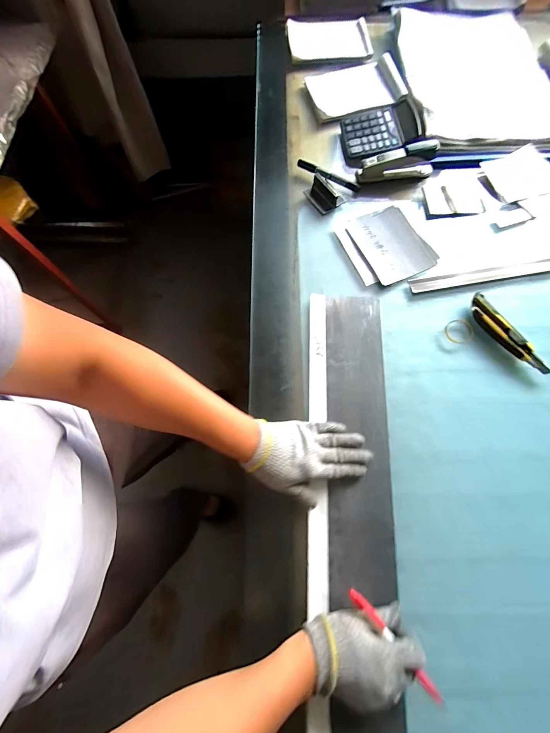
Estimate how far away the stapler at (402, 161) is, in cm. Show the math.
Edge pixels: (355, 173), (432, 167)
Actual size across the view: about 15.3 cm
Size in pixels = sqrt((432 - 355)^2 + (173 - 167)^2) = 77 px
Focal length: about 310 px
Depth = focal length * actual size / size in pixels = 310 * 15.3 / 77 = 61.6 cm
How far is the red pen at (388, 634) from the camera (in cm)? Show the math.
Edge pixels: (349, 589), (443, 702)
Actual size across the view: about 17.0 cm
Size in pixels = sqrt((443 - 349)^2 + (702 - 589)^2) = 147 px
Depth = focal length * actual size / size in pixels = 310 * 17.0 / 147 = 35.9 cm
